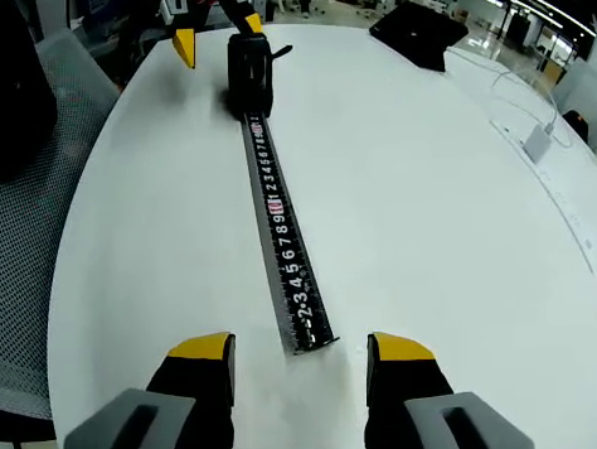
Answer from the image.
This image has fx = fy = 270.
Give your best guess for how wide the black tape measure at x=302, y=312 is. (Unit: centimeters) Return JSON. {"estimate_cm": 2.8}
